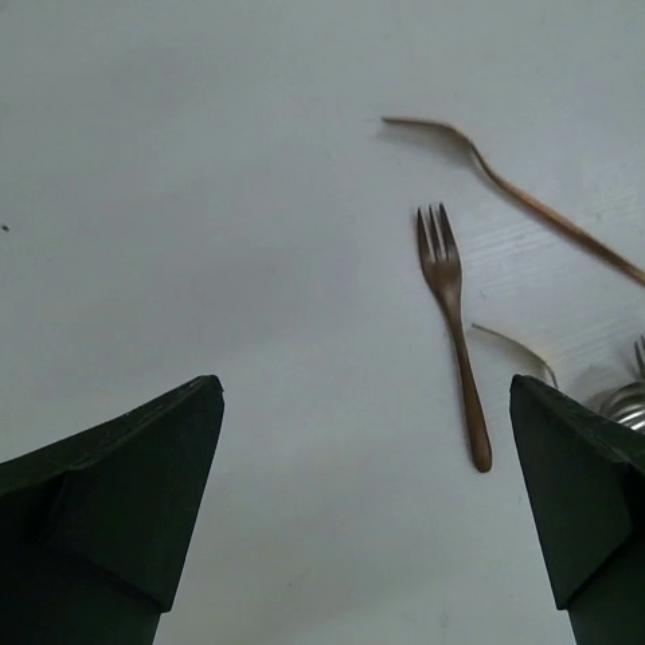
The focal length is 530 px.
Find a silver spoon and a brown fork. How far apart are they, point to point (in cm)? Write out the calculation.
Silver spoon: pixel (637, 406), depth ~ 30.1 cm
Brown fork: pixel (437, 247), depth ~ 32.4 cm
Gap across the image ~ 14.7 cm
Depth gap = 32.4 - 30.1 = 2.3 cm
Straight-line distance = sqrt(gap across the image**2 + depth gap**2) = sqrt(14.7**2 + 2.3**2) = 14.9 cm
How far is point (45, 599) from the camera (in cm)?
7.3
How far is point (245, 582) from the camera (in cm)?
32.0
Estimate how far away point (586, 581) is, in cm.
9.4
